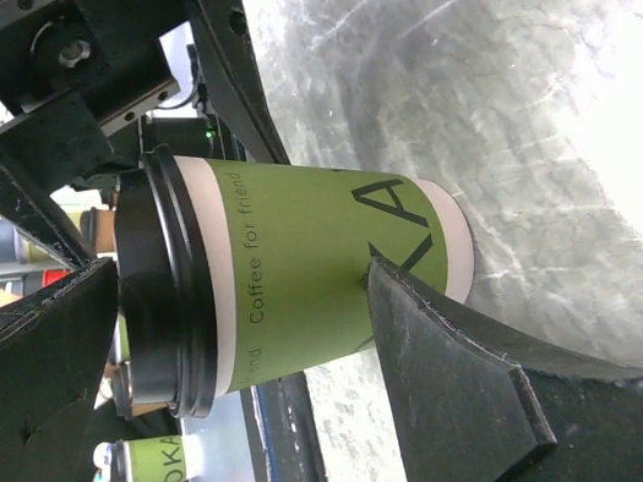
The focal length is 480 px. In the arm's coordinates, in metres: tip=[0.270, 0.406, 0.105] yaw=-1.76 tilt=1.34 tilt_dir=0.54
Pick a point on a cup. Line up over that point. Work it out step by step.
Cup: pixel (244, 257)
Going straight down, the gripper lands at: (453, 252)
Gap right in the picture ~ 0.012 m (measured parallel to the ground, though from here the point appears left of the landing spot)
Gap up in the picture ~ 0.004 m
Picture right, in the arm's axes = (cos(yaw), sin(yaw)) = (cos(-1.76), sin(-1.76)) = (-0.188, -0.982)
Picture up, in the arm's axes = (-sin(yaw), cos(yaw)) = (0.982, -0.188)
Move = gap right * picture right + gap up * picture up = 0.012 * (-0.188, -0.982) + 0.004 * (0.982, -0.188) = (0.002, -0.013) m
New position = tip + move = (0.270, 0.406) + (0.002, -0.013) = (0.272, 0.393) m
Distance to move = sqrt(0.002**2 + (-0.013)**2) = 0.013 m
Lined up before the move (within 0.02 m)? 0.013 < 0.02, so yes
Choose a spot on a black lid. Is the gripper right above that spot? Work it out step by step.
Black lid: pixel (168, 306)
Going straight down, the gripper lands at: (453, 252)
Gap right in the picture ~ 0.014 m (measured parallel to the ground, though from here the point appears left of the landing spot)
Gap up in the picture ~ -0.006 m
Picture right, in the arm's axes = (cos(yaw), sin(yaw)) = (cos(-1.76), sin(-1.76)) = (-0.188, -0.982)
Picture up, in the arm's axes = (-sin(yaw), cos(yaw)) = (0.982, -0.188)
Move = gap right * picture right + gap up * picture up = 0.014 * (-0.188, -0.982) + (-0.006) * (0.982, -0.188) = (-0.009, -0.013) m
New position = tip + move = (0.270, 0.406) + (-0.009, -0.013) = (0.261, 0.393) m
Distance to move = sqrt((-0.009)**2 + (-0.013)**2) = 0.016 m
Lined up (within 0.02 m)? 0.016 < 0.02, so yes
